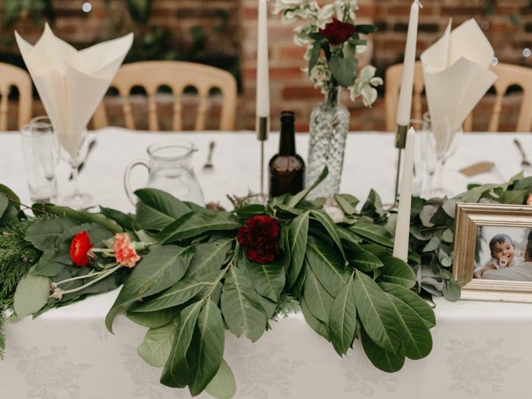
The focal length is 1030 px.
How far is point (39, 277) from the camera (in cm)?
160.4
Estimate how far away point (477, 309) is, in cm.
163.2
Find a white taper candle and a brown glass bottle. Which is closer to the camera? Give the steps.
White taper candle: pixel (405, 200), depth: about 156.6 cm
Brown glass bottle: pixel (286, 161), depth: about 184.0 cm
Compare the depths: 156.6 < 184.0
Closer: white taper candle
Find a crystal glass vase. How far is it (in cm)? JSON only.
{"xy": [326, 144], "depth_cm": 188.8}
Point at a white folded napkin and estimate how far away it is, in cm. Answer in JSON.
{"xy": [455, 78], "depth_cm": 183.7}
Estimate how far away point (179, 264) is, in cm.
158.6
